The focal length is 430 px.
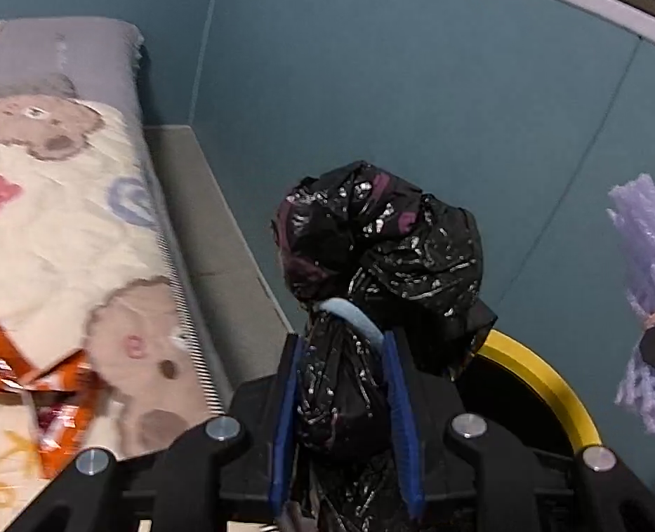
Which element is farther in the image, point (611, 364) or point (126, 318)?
point (611, 364)

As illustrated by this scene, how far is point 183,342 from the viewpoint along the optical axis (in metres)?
0.34

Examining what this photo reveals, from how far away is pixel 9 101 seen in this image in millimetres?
498

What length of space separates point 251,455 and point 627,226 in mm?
180

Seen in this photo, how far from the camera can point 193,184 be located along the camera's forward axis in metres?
1.41

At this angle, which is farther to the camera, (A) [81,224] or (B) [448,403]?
(A) [81,224]

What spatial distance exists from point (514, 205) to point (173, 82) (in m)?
1.50

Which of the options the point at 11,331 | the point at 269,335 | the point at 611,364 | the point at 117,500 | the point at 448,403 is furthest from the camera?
the point at 269,335

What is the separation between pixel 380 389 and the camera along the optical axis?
111mm

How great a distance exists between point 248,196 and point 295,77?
1.324ft

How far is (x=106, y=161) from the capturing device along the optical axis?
482 millimetres

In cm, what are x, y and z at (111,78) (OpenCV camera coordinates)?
(-47.0, -39.5, 78.5)

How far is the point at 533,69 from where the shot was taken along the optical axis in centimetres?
41.5

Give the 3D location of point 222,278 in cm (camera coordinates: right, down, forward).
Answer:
(-27.8, 3.6, 112.7)

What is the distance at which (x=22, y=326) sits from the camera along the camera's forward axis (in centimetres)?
28.9

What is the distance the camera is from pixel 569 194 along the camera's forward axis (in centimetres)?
40.9

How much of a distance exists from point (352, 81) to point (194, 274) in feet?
2.17

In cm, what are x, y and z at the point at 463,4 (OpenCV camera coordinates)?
(18.0, -34.6, 47.8)

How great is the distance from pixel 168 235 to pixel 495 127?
0.43 meters

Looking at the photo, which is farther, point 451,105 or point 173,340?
point 451,105

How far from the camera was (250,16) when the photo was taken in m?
1.08

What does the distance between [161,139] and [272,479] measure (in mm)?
1718

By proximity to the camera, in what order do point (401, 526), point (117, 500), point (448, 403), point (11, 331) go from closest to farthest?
point (117, 500) → point (448, 403) → point (401, 526) → point (11, 331)
